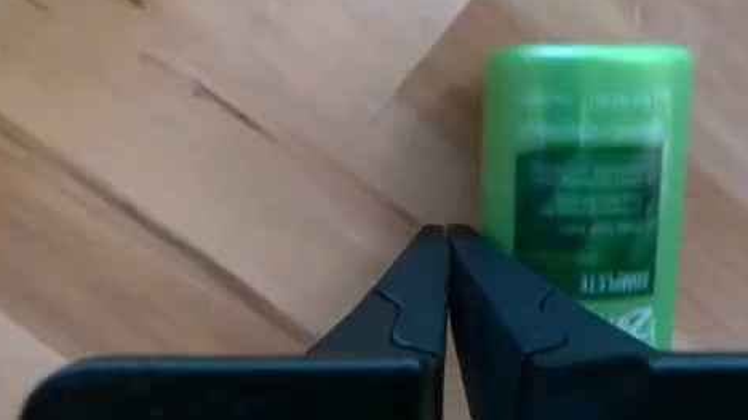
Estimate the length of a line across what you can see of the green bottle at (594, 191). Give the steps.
True size ≈ 3.7 cm
Edges: (483, 183), (681, 198)
Size in pixels = √((681 − 483)² + (198 − 183)²) = 199 px
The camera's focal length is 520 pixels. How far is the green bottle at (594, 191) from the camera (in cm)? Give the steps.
Depth = focal length × true size ÷ size in pixels = 520 × 3.7 ÷ 199 = 9.7 cm
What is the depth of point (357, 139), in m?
0.117
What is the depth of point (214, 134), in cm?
11.7
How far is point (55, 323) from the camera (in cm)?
12.4
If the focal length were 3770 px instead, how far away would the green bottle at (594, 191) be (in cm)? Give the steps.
Depth = focal length × true size ÷ size in pixels = 3770 × 3.7 ÷ 199 = 70.1 cm
